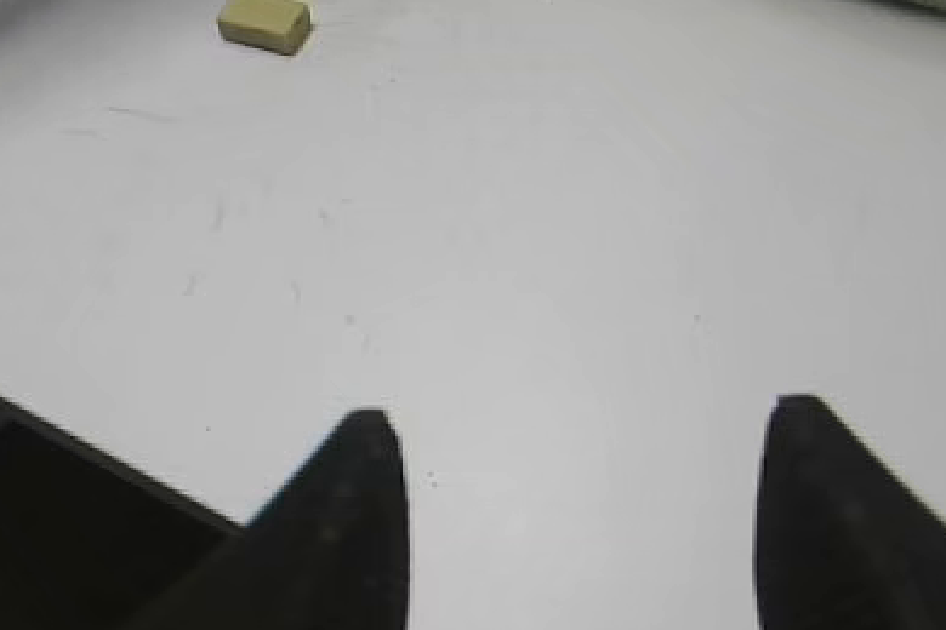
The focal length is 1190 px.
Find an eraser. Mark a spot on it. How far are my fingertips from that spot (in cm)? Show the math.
Where the fingertips would meet: at (588, 501), depth: about 12.1 cm
Eraser: at (258, 18), depth: about 49.3 cm
Forward = object depth - fingertip depth = 49.3 - 12.1 = 37.2 cm
Right of the fingertips: about -14.0 cm
Down from the fingertips: about -12.2 cm
Distance = sqrt(forward^2 + right^2 + down^2) = sqrt(37.2^2 + (-14.0)^2 + (-12.2)^2) = 41.6 cm
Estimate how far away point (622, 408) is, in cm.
39.2
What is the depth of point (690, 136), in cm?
46.8
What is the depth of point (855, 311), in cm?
41.6
